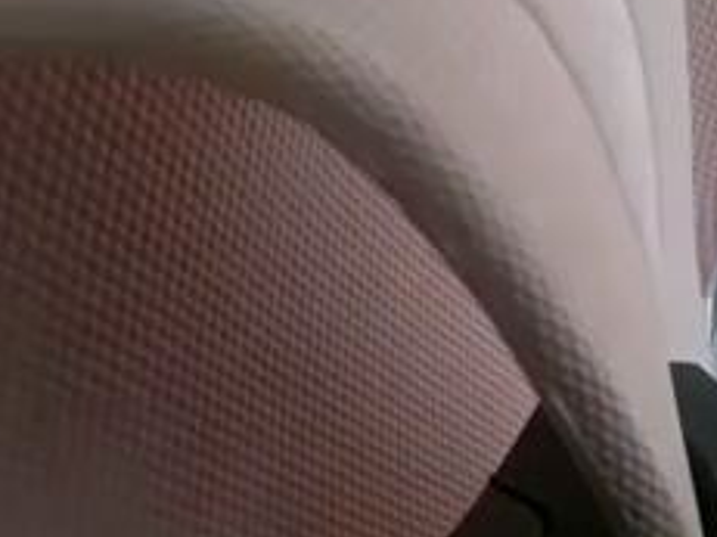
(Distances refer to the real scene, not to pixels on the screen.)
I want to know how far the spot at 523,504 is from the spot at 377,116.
The straight-line distance between the spot at 523,504 and the spot at 377,116 is 29 mm.
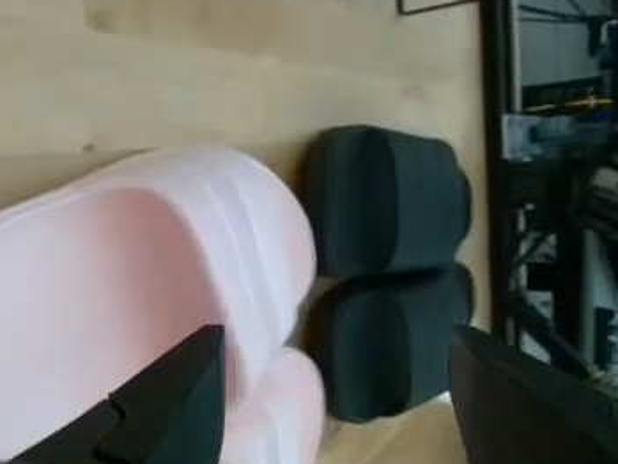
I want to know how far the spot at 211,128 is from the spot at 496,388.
The straight-line distance between the spot at 211,128 and the spot at 496,388 is 219 mm.
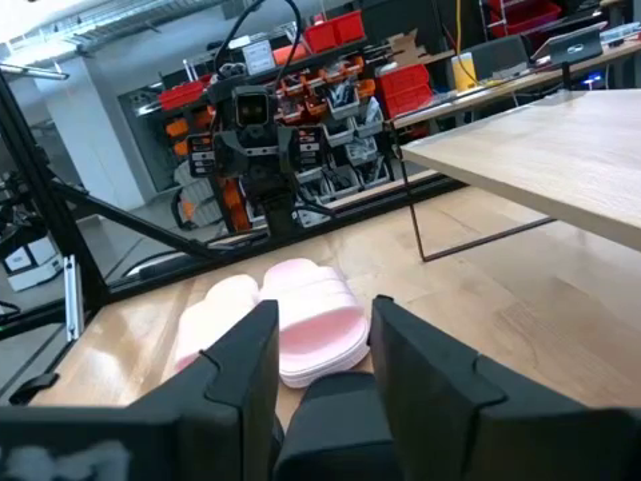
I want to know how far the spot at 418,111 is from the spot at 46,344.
The straight-line distance between the spot at 418,111 and the spot at 46,344 is 2340 mm.
